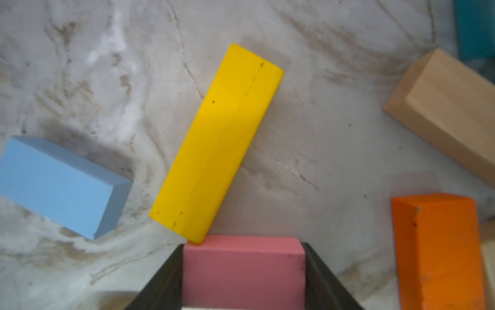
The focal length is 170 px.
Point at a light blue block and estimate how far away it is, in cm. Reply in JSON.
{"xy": [52, 181], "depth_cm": 8.7}
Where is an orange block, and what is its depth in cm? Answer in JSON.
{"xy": [435, 221], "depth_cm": 8.1}
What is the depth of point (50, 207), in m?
0.087
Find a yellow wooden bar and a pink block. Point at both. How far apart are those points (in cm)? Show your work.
Yellow wooden bar: at (243, 88), depth ≈ 8.4 cm
Pink block: at (241, 272), depth ≈ 8.3 cm
Gap in the image plane ≈ 8.2 cm
Depth gap = 8.4 - 8.3 = 0.1 cm
Straight-line distance = sqrt(gap in the image plane^2 + depth gap^2) = sqrt(8.2^2 + 0.1^2) = 8.2 cm
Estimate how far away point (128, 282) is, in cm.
10.1
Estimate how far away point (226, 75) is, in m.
0.084
